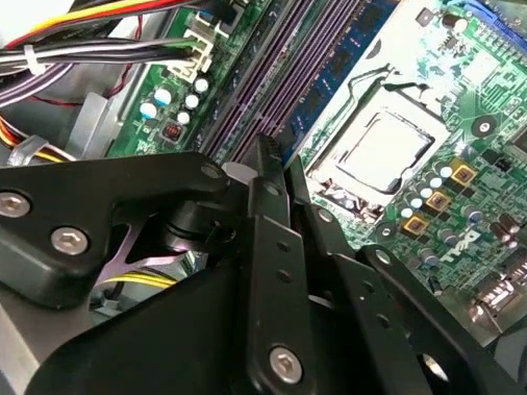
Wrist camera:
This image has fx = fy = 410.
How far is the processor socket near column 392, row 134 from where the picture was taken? Around 20.3 cm.
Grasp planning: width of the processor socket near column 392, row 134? 5.5 cm wide.
